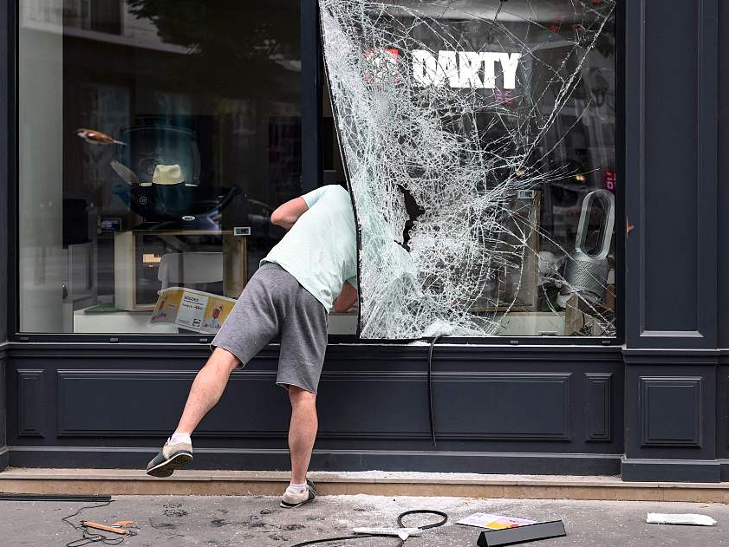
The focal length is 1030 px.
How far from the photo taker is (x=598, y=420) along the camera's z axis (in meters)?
5.52

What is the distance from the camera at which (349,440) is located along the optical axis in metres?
5.65

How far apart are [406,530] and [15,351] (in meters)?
2.42

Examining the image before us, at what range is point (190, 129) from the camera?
20.1ft

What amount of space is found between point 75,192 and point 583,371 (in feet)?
10.2

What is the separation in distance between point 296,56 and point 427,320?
1.69m

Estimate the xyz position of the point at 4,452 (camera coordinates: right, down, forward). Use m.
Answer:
(-1.95, 0.97, 5.65)

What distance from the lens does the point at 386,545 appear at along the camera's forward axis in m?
4.67

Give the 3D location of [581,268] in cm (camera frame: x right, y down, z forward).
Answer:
(121, -3, 573)

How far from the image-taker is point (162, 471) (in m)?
4.69

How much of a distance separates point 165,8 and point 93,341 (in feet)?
6.72

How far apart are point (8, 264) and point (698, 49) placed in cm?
389

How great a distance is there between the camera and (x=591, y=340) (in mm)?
5613

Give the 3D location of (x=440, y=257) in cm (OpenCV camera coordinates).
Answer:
(43, -9, 582)

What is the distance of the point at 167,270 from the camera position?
607 centimetres

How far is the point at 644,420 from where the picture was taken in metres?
5.40

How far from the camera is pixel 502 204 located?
19.0ft

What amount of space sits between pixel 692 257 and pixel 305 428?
7.19 ft
